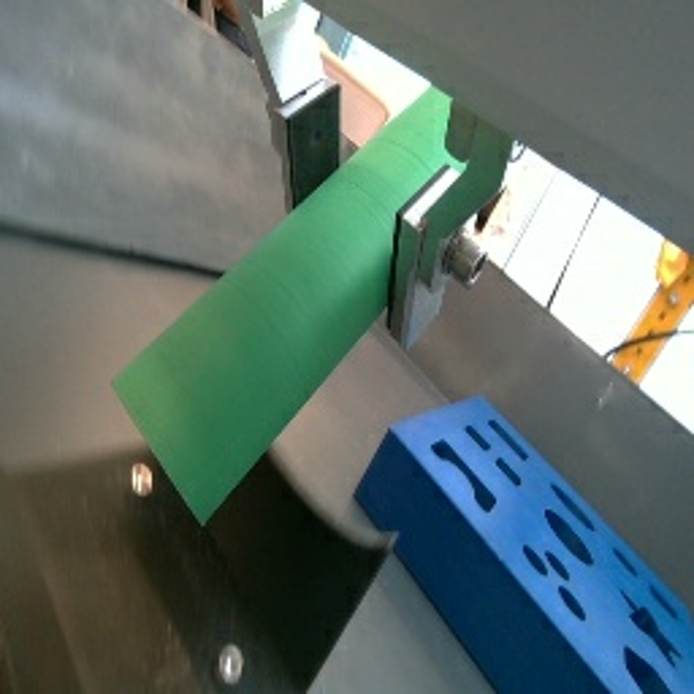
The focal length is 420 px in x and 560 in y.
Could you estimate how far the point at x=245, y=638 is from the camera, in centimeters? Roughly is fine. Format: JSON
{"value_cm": 18}
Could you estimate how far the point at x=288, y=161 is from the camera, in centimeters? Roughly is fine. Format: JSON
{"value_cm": 14}
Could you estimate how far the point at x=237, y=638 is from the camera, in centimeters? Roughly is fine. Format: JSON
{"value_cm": 18}
